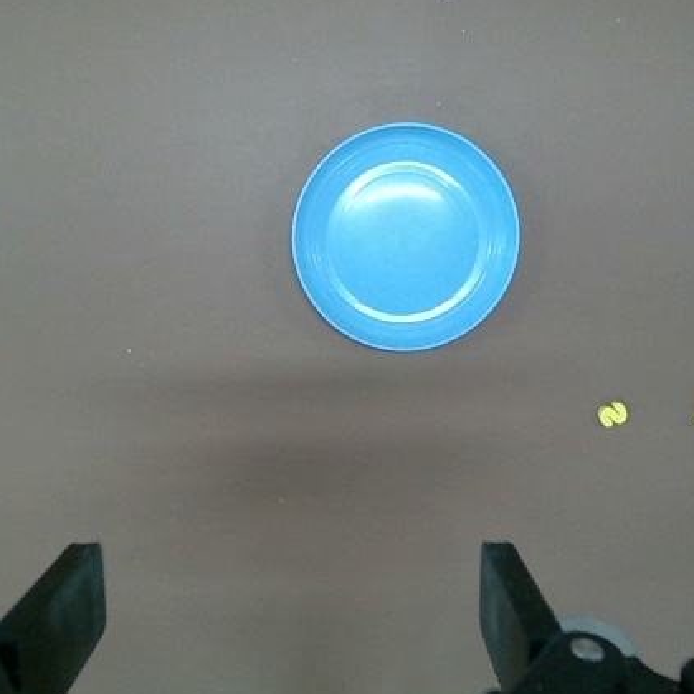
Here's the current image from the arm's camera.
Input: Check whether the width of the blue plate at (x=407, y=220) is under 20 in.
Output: yep
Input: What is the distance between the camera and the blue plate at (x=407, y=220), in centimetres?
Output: Around 57.0 cm.
